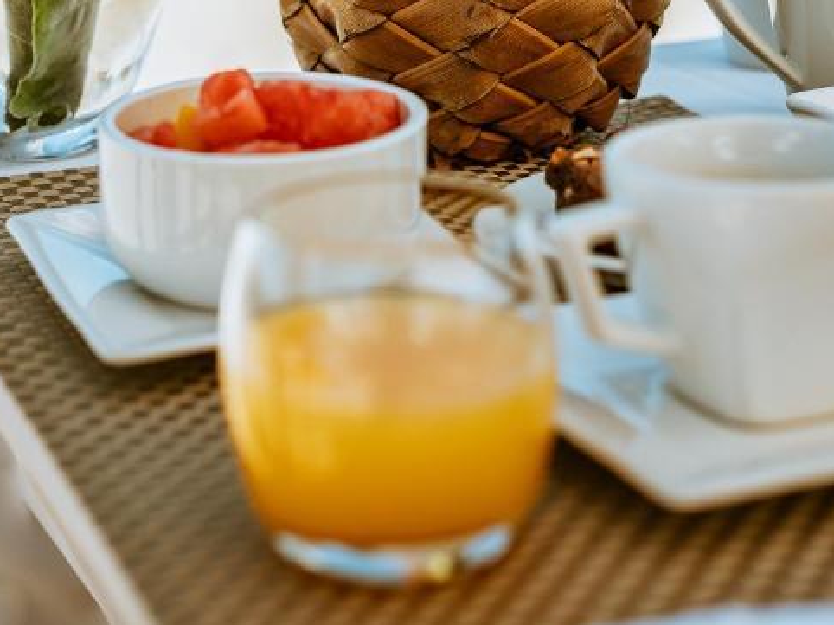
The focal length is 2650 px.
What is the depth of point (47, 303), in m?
0.930
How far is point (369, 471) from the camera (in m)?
0.720
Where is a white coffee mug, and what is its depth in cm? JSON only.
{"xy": [755, 260], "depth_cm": 77.0}
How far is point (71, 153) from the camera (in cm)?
111.7
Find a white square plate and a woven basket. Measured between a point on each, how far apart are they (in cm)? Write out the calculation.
White square plate: pixel (115, 291), depth ≈ 90.9 cm
Woven basket: pixel (485, 32), depth ≈ 104.8 cm
Gap in the image plane ≈ 15.5 cm
Depth gap = 104.8 − 90.9 = 13.9 cm
Total distance = √(gap in the image plane² + depth gap²) = √(15.5² + 13.9²) = 20.8 cm
